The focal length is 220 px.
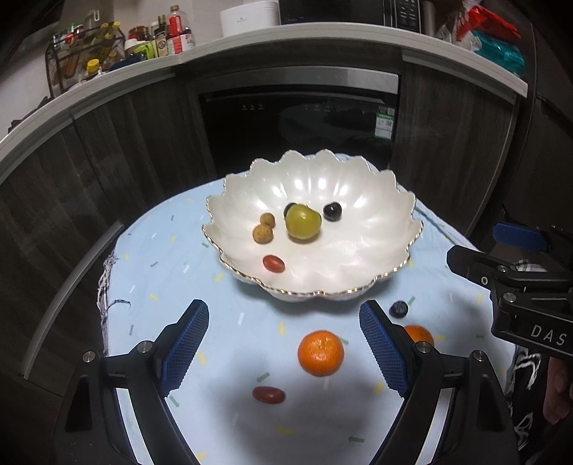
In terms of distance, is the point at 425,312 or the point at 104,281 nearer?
the point at 425,312

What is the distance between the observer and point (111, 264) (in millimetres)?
296

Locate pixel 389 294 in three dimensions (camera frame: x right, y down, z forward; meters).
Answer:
(0.129, 0.062, 0.241)

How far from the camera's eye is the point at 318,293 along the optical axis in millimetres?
192

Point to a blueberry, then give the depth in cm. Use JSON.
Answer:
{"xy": [398, 308], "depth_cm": 21.5}

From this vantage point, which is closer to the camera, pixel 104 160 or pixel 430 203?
pixel 104 160

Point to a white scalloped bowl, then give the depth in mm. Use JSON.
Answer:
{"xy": [358, 258], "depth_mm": 275}

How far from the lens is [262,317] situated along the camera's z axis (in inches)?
9.32

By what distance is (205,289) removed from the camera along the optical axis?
268mm

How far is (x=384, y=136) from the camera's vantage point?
462mm

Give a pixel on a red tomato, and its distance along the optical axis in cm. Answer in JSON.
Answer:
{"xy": [274, 264], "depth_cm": 26.6}

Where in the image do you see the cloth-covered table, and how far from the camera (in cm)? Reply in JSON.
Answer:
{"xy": [161, 272], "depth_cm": 29.0}

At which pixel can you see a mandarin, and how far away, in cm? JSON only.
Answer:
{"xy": [321, 353], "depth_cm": 17.6}

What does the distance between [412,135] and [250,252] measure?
0.47 metres

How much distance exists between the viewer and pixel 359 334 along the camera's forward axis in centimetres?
21.2

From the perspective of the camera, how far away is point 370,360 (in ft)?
0.63

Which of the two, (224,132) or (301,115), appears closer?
(301,115)

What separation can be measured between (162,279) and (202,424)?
0.20 meters

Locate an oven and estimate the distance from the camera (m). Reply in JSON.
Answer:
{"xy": [301, 118], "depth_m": 0.518}

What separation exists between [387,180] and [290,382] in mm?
305

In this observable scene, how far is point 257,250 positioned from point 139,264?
7.85 inches

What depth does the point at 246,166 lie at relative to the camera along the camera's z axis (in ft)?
2.33

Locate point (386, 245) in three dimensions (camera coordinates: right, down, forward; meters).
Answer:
(0.136, 0.003, 0.270)
